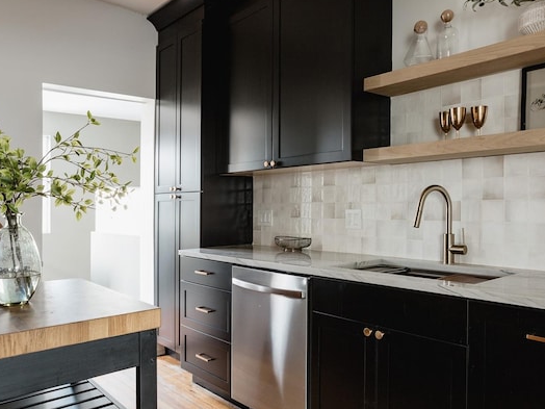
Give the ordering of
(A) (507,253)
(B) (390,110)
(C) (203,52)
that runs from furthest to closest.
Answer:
1. (C) (203,52)
2. (B) (390,110)
3. (A) (507,253)

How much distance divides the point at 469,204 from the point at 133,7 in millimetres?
3047

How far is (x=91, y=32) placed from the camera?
3.47 m

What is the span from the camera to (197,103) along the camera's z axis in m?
3.22

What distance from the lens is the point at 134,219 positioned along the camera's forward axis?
5.41m

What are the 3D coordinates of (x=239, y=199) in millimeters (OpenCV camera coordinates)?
(-255, -40, 3377)

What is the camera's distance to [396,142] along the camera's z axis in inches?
97.3

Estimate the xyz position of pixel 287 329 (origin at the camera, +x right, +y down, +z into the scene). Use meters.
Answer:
(0.08, 0.64, 2.22)

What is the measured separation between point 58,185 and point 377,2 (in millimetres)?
1975

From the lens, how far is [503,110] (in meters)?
2.05

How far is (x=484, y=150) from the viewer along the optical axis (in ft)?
6.24

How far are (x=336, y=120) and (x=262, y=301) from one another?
3.48 feet

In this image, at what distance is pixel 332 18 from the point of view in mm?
2409

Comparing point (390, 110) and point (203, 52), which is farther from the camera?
point (203, 52)

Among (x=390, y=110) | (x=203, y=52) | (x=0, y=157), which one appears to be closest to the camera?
(x=0, y=157)

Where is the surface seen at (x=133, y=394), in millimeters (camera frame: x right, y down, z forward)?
(-936, 1283, 2915)

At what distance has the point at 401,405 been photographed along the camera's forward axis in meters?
1.72

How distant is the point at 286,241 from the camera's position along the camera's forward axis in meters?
2.79

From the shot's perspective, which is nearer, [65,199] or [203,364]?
[65,199]

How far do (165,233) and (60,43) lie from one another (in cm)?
167

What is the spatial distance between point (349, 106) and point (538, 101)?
0.85 m

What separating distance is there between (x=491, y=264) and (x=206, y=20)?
98.5 inches

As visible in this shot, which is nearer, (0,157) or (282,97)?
(0,157)
